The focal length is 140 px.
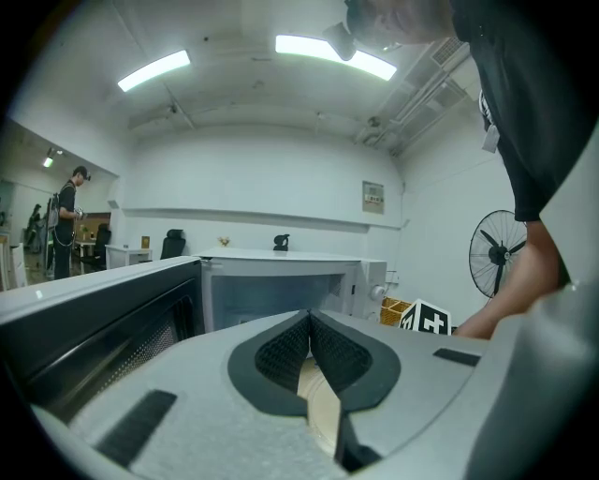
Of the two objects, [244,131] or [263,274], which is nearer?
[263,274]

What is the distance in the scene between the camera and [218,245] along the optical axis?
6.701 ft

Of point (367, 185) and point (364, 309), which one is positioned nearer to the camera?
point (364, 309)

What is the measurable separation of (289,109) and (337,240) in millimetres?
2248

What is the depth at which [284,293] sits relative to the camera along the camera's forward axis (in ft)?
1.626

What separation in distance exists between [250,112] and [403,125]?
8.264 ft

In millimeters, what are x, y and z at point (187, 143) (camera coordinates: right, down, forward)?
(-2153, -1783, 1889)

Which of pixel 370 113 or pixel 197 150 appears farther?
pixel 197 150

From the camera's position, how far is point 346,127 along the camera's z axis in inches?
80.35

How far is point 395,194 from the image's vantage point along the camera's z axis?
92.70 inches

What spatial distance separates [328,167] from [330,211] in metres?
0.760

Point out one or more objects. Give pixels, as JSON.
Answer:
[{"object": "pale plate", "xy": [319, 398]}]

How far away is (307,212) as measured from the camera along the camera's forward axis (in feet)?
7.047

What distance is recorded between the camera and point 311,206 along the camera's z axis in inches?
84.83

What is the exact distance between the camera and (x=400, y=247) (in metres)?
2.332

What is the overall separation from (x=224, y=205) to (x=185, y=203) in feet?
2.379

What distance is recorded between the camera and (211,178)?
6.430 feet

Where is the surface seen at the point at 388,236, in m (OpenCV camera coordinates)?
(1.530, -0.058, 2.330)
